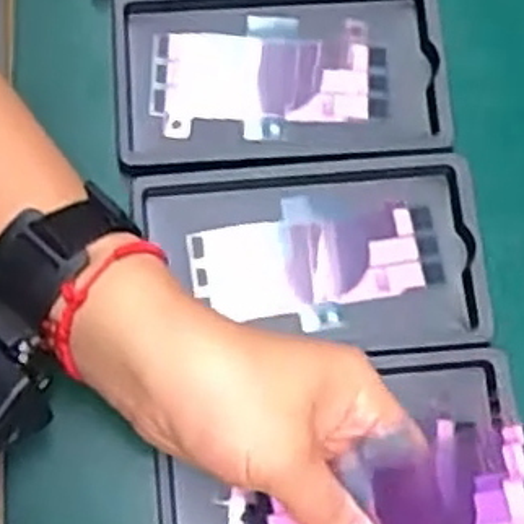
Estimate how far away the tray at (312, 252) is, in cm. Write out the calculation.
Endpoints: (144, 231), (474, 208)
Physical size ≈ 15.6 cm
Apparent size = √((474 - 144)² + (231 - 208)²) = 331 px
Focal length ≈ 970 px
Distance = focal length · physical size / apparent size = 970 · 15.6 / 331 = 45.7 cm
